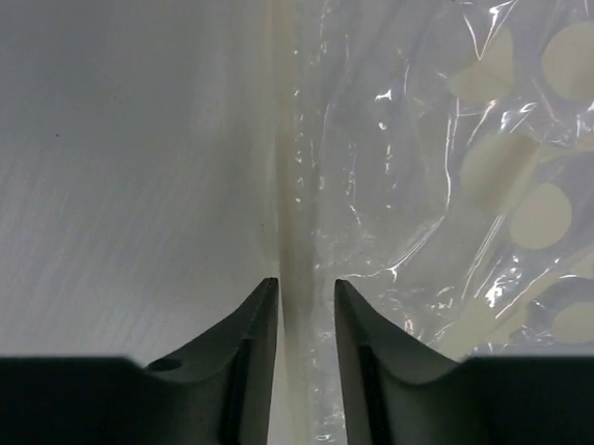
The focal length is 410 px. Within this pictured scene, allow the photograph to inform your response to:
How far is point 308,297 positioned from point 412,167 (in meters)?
0.069

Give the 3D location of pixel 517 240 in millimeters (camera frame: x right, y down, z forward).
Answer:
(93, 8, 168)

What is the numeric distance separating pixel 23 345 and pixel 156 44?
0.396 ft

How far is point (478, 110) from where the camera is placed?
6.14 inches

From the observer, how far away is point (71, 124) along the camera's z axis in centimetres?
14.0

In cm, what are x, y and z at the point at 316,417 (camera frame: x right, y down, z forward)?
(0.9, 9.2, 18.8)

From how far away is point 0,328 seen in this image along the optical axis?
0.148 metres

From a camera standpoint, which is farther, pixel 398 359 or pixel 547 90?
pixel 547 90

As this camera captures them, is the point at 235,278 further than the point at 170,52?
Yes

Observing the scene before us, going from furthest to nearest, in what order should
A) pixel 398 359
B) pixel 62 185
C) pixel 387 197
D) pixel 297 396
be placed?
pixel 297 396, pixel 387 197, pixel 62 185, pixel 398 359

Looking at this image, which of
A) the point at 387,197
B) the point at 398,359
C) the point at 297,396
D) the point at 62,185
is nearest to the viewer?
the point at 398,359

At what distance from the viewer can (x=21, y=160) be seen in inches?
5.42

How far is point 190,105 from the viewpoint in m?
0.149

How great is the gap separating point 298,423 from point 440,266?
0.100 metres

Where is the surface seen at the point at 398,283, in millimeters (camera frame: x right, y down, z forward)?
(43, 26, 172)

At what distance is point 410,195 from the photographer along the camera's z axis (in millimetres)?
164

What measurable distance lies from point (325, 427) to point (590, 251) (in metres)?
0.144

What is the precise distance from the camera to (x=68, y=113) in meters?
0.139

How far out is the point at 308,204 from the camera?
16.3 centimetres

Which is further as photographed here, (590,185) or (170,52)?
(590,185)

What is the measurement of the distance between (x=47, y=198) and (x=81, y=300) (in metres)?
0.040

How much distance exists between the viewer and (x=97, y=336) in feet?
0.523

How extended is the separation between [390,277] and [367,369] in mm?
101
